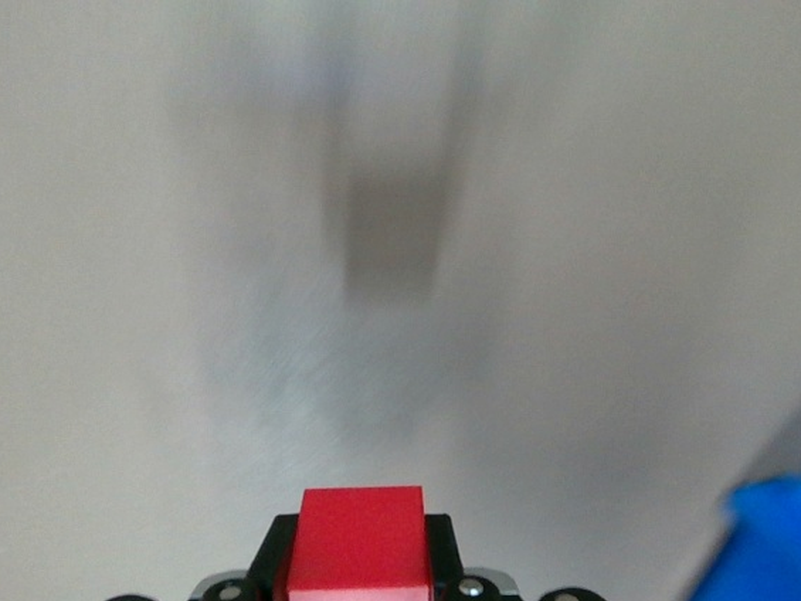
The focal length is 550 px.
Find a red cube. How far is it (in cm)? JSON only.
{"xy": [359, 577], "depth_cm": 12.9}
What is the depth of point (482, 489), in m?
0.298
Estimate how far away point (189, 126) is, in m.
0.196
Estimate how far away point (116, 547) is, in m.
0.297
